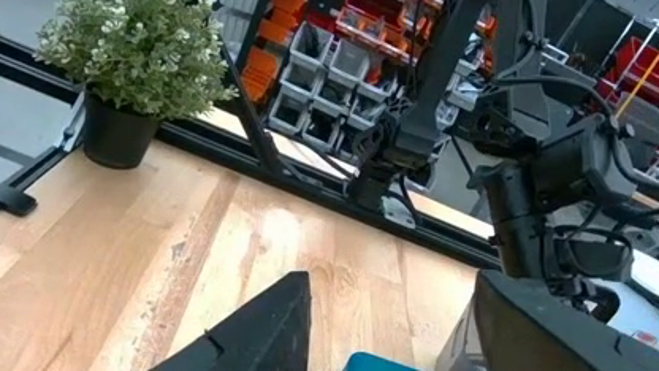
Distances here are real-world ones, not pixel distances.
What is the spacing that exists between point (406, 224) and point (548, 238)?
0.310 metres

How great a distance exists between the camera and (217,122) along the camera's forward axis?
768 millimetres

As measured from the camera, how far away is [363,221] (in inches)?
28.88

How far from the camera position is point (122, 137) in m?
0.562

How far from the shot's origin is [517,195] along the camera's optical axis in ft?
1.508

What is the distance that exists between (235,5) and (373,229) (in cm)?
218.7

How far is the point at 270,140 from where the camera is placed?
69.8cm

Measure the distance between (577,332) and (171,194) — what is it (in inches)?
22.25

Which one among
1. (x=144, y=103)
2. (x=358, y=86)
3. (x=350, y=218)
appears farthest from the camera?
(x=358, y=86)

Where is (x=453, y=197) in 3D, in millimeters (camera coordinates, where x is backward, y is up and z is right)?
(-3216, -77, 788)

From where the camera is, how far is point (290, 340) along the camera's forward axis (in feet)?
0.269

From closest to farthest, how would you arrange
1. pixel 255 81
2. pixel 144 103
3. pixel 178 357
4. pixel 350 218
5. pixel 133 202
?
1. pixel 178 357
2. pixel 144 103
3. pixel 133 202
4. pixel 350 218
5. pixel 255 81

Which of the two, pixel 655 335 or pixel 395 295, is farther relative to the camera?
pixel 655 335

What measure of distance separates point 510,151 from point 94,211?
1.353 ft

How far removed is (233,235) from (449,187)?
9.540 ft

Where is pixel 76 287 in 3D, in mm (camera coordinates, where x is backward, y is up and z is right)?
(-423, -85, -209)

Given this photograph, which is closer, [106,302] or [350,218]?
[106,302]

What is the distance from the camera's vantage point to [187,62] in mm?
523

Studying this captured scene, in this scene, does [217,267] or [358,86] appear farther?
[358,86]

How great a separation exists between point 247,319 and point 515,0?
1.785ft

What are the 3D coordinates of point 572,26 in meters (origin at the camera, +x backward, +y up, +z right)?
(-4.835, 1.514, 2.319)

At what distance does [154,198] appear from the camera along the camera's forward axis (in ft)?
1.885

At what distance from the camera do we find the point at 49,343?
370mm
